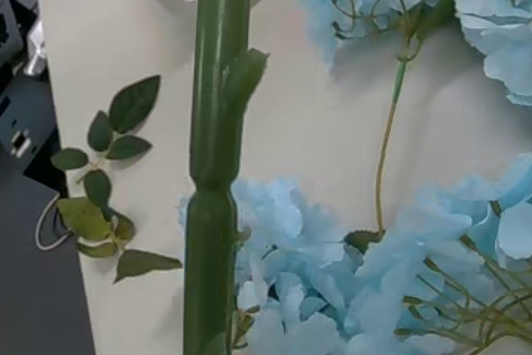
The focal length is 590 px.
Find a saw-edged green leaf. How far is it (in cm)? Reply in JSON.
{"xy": [130, 106], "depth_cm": 62.7}
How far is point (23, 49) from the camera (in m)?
2.323
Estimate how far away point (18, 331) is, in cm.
192.8
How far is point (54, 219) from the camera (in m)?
2.029
